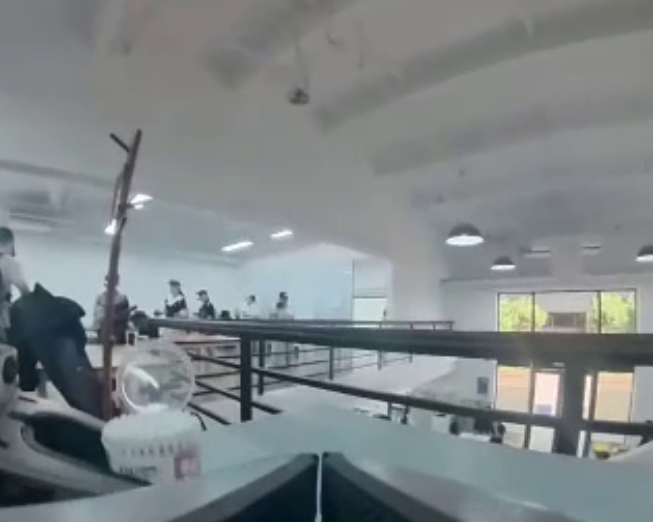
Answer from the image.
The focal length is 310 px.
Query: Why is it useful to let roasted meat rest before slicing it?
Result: Resting helps the meat hold on to its juices when it is cut.
Query: distance from the point at <411, 462> to the point at <241, 23> (metres)? A rough figure will do. Leave out the unit.
Result: 3.5
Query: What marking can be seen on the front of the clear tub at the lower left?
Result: There is a small reddish patch on the front of the tub.
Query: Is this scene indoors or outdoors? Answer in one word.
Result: Indoors
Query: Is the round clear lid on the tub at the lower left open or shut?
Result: The clear lid is open and standing up.
